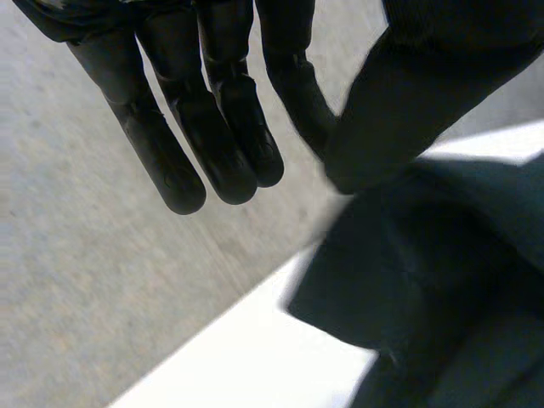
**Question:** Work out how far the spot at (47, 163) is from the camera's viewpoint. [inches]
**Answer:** The spot at (47, 163) has a depth from the camera of 22.7 in.

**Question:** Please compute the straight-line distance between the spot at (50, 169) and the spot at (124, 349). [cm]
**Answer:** The segment joining the spot at (50, 169) and the spot at (124, 349) has a length of 35.3 cm.

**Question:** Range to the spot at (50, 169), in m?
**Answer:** The spot at (50, 169) is at a depth of 0.578 m.

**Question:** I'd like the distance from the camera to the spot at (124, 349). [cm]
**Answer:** The camera is separated from the spot at (124, 349) by 61.9 cm.

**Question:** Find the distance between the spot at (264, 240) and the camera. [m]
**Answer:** Along the camera's viewing axis, the spot at (264, 240) is 0.733 m out.

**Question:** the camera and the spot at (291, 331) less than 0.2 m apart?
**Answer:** nope

